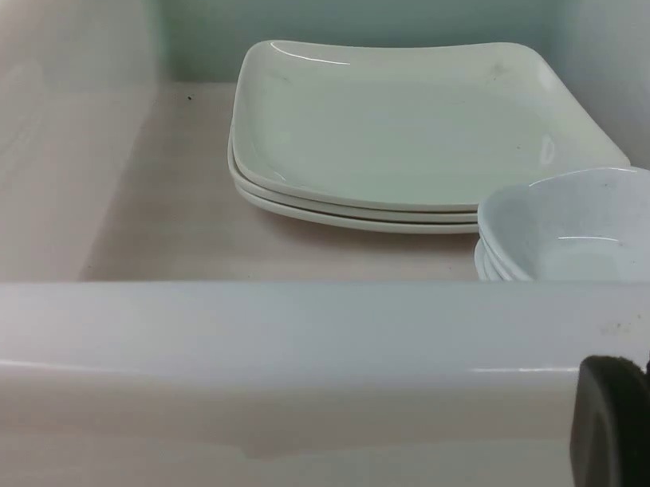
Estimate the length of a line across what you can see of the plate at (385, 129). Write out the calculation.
Actual size ≈ 23.4 cm
Edges: (233, 125), (599, 129)
Apparent size = sqrt((599 - 233)^2 + (129 - 125)^2) = 366 px
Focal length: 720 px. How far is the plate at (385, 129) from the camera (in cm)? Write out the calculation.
Distance = focal length * actual size / apparent size = 720 * 23.4 / 366 = 46.0 cm
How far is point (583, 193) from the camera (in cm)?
38.1
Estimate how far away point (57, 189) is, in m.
0.362
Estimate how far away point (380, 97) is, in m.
0.540
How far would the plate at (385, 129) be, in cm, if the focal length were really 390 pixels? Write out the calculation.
Distance = focal length * actual size / apparent size = 390 * 23.4 / 366 = 24.9 cm
